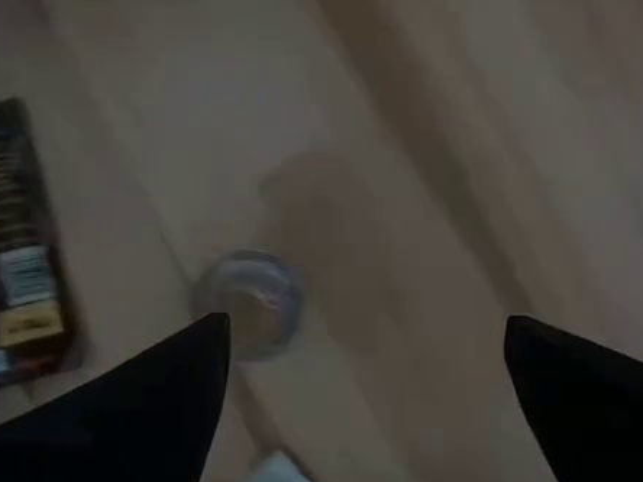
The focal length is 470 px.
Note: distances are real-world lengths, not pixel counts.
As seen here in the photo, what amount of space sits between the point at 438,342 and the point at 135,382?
0.178 m

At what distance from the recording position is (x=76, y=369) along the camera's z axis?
21.7 centimetres

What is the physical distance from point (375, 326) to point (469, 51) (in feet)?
0.456

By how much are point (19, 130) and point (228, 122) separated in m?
0.093

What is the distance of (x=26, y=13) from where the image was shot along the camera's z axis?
219 mm

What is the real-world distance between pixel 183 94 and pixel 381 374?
0.161 meters

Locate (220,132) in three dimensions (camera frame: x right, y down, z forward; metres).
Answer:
(-0.047, -0.050, 0.222)

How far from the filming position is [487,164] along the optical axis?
226mm

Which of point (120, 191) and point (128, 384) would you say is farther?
point (120, 191)

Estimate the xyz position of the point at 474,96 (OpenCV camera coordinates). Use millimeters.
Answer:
(73, -69, 226)

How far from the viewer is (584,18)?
0.746ft

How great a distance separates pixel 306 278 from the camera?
0.731 feet

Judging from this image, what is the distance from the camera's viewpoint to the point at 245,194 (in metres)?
0.222

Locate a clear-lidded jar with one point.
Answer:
(249, 301)

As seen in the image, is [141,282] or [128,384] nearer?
[128,384]

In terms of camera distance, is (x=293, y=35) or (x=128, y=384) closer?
(x=128, y=384)

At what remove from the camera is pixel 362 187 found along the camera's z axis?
0.735 feet

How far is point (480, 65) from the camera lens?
22.6cm
